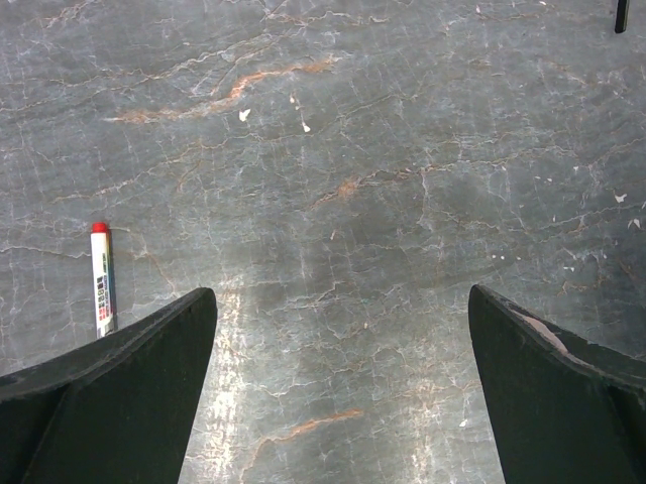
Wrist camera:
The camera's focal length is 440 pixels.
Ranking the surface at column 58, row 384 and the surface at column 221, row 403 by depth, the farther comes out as the surface at column 221, row 403.
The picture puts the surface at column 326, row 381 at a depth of 322 mm.
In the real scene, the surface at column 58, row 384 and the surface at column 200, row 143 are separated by 277 mm, point to point.
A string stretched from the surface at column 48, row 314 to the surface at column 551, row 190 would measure 392 mm.
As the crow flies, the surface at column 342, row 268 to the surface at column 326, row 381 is 84 mm.
